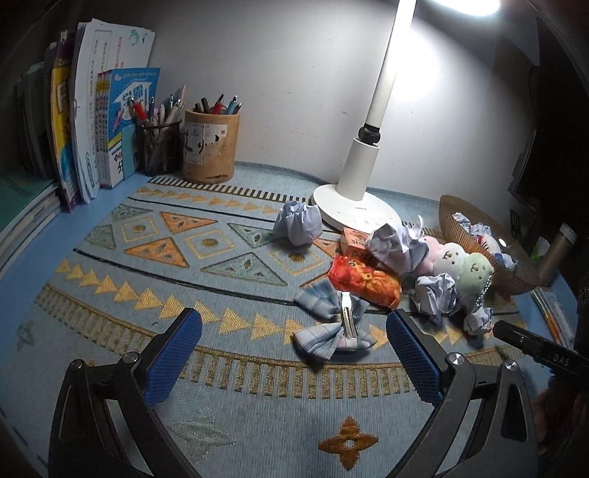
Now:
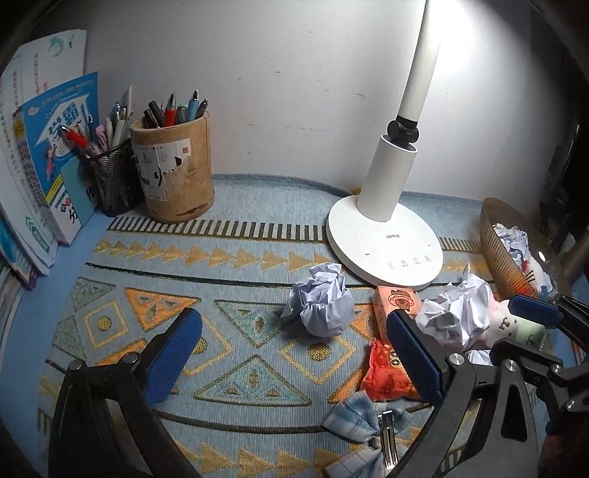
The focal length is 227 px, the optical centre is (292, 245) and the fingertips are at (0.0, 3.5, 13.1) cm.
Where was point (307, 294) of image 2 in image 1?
[291, 207]
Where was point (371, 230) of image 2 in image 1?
[345, 202]
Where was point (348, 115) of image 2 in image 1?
[334, 126]
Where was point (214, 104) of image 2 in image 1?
[243, 109]
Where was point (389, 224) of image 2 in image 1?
[359, 202]
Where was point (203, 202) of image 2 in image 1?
[226, 173]
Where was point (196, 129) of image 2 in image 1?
[232, 120]
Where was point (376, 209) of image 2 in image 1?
[349, 190]
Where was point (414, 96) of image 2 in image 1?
[376, 110]
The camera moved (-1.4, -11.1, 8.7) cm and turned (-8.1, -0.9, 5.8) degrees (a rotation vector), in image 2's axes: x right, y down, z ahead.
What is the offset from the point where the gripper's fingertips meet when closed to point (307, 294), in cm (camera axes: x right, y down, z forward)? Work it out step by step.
In image 1: (291, 207)
Lens distortion: small
Corrected for the turn = (291, 207) rotated by (8.1, 0.9, -5.8) degrees = (289, 173)
Shift in y = 173 − 294 = -121 px
Pixels from centre = 173 − 245 = -72 px
Depth = (focal length × move down − pixels from centre × move ahead) / shift = (227 × (-11.1) − (-72) × 8.7) / (-121) = (-2519.7 − (-626.4)) / (-121) = -1893.3 / (-121) = 15.6 cm
Right of the camera = (x − centre x) × depth / focal length = (307 − 292) × 15.6 / 227 = 1.0 cm
Down from the camera = (y − centre y) × depth / focal length = (294 − 245) × 15.6 / 227 = 3.4 cm
Offset = (right, down, depth) − fingertips = (1.0, 3.4, 15.6) − (0.0, 3.5, 13.1) = (1.0, -0.1, 2.5) cm
Between the fingers? no
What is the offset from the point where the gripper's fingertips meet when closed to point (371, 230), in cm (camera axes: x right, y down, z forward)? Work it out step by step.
In image 1: (345, 202)
Lens distortion: small
Corrected for the turn = (345, 202) rotated by (8.1, 0.9, -5.8) degrees = (344, 162)
Shift in y = 162 − 230 = -68 px
Pixels from centre = 162 − 245 = -83 px
Depth = (focal length × move down − pixels from centre × move ahead) / shift = (227 × (-11.1) − (-83) × 8.7) / (-68) = (-2519.7 − (-722.1)) / (-68) = -1797.6 / (-68) = 26.4 cm
Right of the camera ≈ 9.8 cm
Down from the camera ≈ -1.9 cm
Offset = (right, down, depth) − fingertips = (9.8, -1.9, 26.4) − (0.0, 3.5, 13.1) = (9.8, -5.4, 13.3) cm
Between the fingers? no
